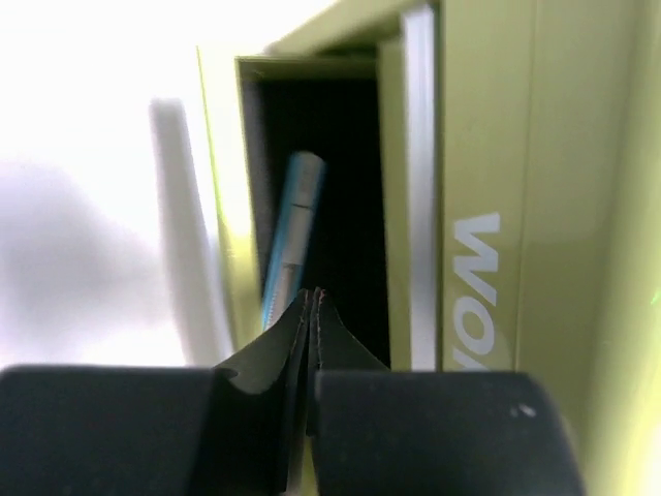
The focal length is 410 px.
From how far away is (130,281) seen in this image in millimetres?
225

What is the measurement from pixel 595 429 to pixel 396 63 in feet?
0.41

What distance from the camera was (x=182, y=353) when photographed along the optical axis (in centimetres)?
24.8

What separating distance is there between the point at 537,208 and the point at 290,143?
15.8cm

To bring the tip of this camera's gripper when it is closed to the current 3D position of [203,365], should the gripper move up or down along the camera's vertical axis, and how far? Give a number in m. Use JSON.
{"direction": "down", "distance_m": 0.054}

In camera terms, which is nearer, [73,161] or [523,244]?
[523,244]

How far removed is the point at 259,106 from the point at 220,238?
0.09m

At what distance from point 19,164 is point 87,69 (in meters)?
0.06

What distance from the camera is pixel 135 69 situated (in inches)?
7.92

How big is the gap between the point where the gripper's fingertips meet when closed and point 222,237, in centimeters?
4.6

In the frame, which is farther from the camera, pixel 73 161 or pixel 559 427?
pixel 73 161

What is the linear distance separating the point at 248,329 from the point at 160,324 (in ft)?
0.30

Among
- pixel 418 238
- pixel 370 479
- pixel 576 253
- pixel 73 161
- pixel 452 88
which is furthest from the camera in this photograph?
pixel 73 161

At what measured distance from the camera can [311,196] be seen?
0.23m

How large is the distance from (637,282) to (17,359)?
0.27 m

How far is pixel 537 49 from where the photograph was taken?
0.08m

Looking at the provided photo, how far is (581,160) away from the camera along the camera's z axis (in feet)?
0.27

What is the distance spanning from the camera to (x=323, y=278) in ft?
0.81

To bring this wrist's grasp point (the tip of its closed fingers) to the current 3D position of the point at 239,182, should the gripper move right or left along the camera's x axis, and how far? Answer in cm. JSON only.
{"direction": "left", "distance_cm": 2.9}

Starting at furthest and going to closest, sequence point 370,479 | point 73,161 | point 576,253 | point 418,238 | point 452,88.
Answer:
point 73,161, point 418,238, point 452,88, point 576,253, point 370,479

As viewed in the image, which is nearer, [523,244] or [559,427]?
[559,427]

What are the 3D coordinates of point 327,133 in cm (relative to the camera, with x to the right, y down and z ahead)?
(-0.2, -6.7, 22.6)

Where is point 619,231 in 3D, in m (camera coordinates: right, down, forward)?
(0.056, -0.004, 0.078)

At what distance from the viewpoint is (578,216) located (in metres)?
0.08

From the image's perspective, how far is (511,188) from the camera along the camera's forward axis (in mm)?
98

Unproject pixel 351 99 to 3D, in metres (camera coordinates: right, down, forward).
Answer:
(0.012, -0.085, 0.222)

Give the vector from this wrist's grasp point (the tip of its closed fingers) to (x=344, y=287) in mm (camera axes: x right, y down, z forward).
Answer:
(15, 4, 103)
